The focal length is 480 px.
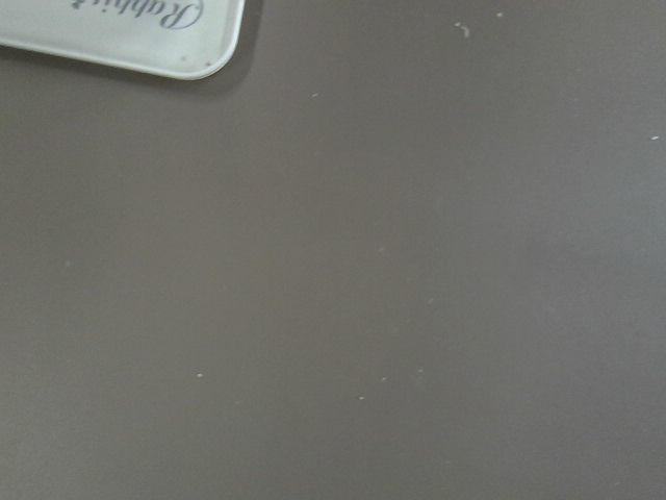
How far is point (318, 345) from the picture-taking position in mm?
313

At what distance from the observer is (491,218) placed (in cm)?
31.3

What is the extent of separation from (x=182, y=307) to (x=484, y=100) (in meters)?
0.235

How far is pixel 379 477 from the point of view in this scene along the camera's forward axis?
31.7 centimetres

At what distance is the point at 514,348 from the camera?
316 millimetres

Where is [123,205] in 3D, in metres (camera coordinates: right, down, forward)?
(-0.134, -0.030, 0.308)

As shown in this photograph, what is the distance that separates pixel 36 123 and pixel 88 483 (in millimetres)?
233

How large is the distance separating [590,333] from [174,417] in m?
0.276

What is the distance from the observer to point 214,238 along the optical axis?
0.309 meters

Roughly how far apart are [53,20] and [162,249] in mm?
157

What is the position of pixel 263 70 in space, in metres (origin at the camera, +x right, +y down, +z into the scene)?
(-0.044, -0.116, 0.307)

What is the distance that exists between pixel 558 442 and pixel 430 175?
0.195 m

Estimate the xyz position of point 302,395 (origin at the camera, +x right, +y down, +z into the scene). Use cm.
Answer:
(-2.0, 9.2, 31.4)

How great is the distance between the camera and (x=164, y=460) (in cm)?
31.3

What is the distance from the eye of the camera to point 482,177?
31.2 cm

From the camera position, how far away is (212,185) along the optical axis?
1.012 feet

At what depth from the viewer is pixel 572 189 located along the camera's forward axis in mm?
313

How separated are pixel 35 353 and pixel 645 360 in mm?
397
